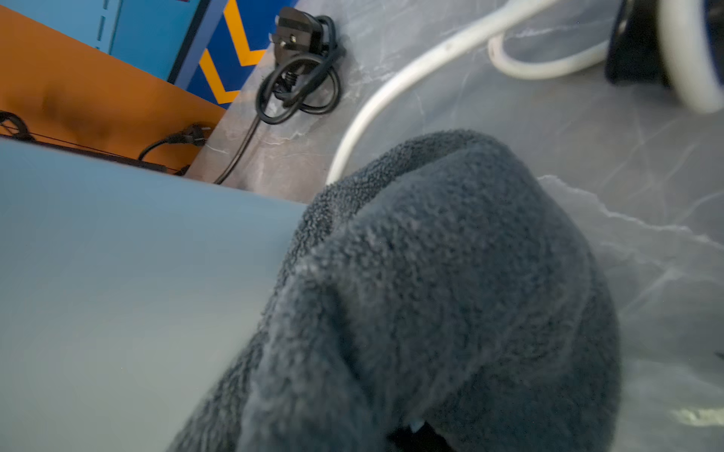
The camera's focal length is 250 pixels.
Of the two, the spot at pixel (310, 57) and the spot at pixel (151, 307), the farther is the spot at pixel (310, 57).
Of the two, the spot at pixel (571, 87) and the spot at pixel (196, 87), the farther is the spot at pixel (196, 87).
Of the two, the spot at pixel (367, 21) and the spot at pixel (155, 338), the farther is the spot at pixel (367, 21).
